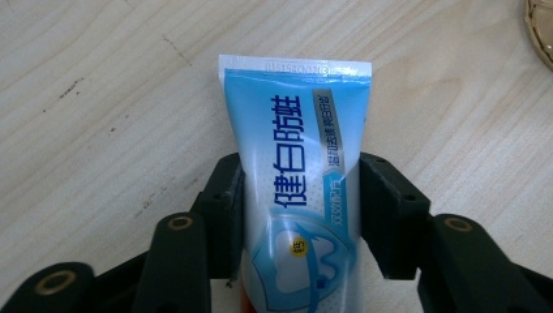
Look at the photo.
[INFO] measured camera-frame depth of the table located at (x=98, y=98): 11.6 cm
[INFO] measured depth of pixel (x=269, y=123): 9.7 cm
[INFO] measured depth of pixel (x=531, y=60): 11.8 cm
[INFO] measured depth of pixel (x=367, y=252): 10.7 cm
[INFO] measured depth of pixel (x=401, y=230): 6.9 cm
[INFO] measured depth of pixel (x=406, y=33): 12.0 cm
